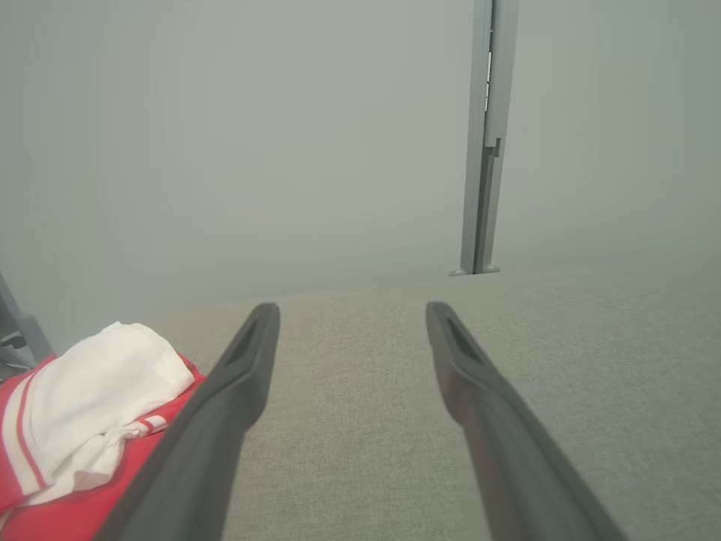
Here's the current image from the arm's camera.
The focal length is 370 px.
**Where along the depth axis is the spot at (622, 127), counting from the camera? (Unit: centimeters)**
Estimated at 69.2 centimeters.

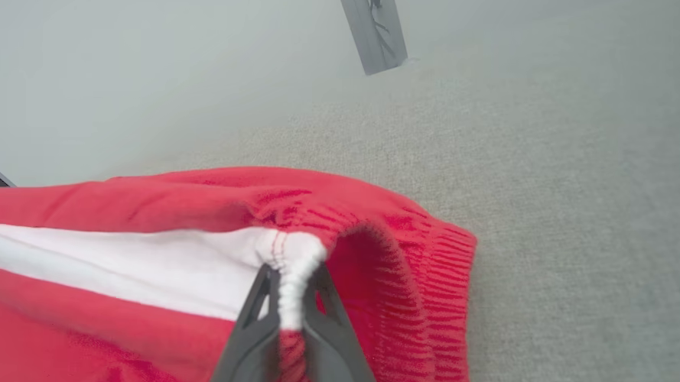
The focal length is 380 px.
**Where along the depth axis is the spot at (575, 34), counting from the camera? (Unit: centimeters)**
Estimated at 27.4 centimeters.

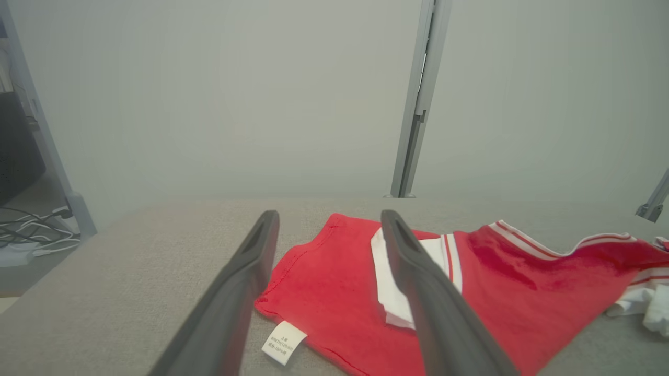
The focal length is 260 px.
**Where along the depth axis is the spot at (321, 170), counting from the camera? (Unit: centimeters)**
Estimated at 75.8 centimeters.

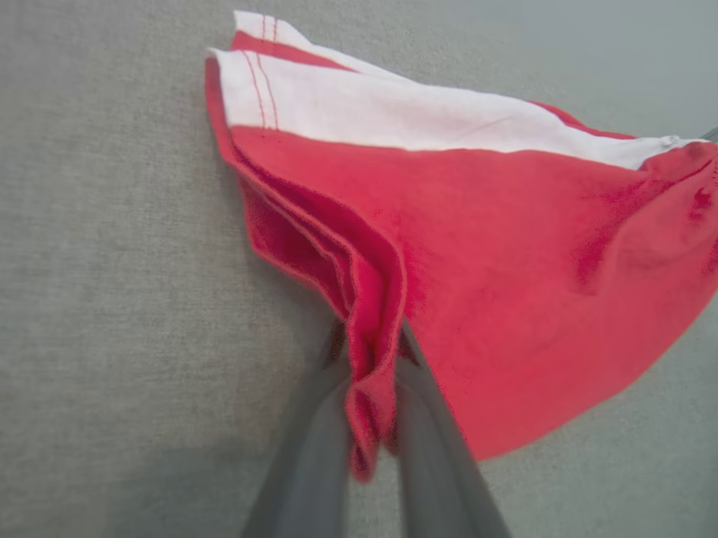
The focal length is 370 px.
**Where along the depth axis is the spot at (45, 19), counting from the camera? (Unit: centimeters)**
Estimated at 13.6 centimeters.

